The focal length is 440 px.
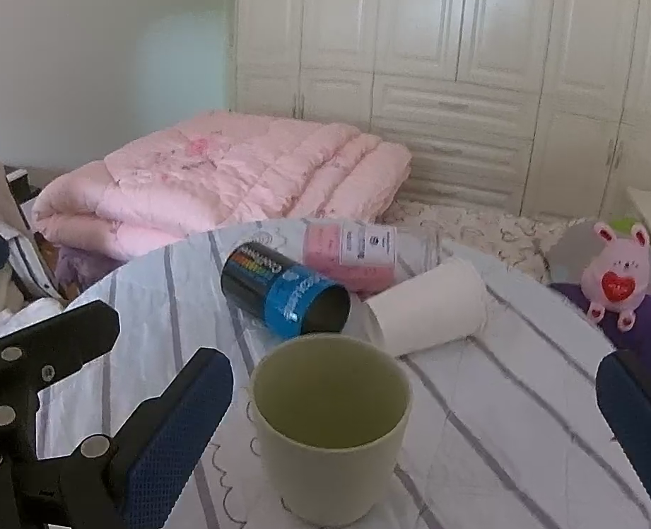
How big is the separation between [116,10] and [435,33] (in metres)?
1.99

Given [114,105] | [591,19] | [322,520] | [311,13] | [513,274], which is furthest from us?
[114,105]

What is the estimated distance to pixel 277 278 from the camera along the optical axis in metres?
0.36

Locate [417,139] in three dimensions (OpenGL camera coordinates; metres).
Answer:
(0.428, 0.594, -1.985)

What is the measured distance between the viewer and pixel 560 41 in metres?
1.50

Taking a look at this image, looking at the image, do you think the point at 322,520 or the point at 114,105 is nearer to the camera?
the point at 322,520

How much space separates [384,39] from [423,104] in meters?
0.36

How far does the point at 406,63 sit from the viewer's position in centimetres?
183.5

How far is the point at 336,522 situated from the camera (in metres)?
0.22

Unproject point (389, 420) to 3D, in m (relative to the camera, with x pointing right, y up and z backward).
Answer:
(0.031, -0.082, -0.217)

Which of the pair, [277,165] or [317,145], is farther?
[317,145]

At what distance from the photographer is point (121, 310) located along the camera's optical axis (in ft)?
1.34

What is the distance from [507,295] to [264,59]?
6.804ft

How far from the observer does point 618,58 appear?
1408 millimetres

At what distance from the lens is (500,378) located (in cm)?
32.7

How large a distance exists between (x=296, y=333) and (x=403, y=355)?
93 mm

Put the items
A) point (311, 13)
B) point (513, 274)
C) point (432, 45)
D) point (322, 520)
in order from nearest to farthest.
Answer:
point (322, 520), point (513, 274), point (432, 45), point (311, 13)

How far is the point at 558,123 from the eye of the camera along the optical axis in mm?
1672

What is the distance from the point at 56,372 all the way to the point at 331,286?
0.26 m

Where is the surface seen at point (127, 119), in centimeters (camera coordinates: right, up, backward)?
(-135.7, 90.9, -258.5)

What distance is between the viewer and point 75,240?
3.788 ft

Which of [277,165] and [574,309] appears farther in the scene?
[277,165]

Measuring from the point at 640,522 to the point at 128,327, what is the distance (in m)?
0.45
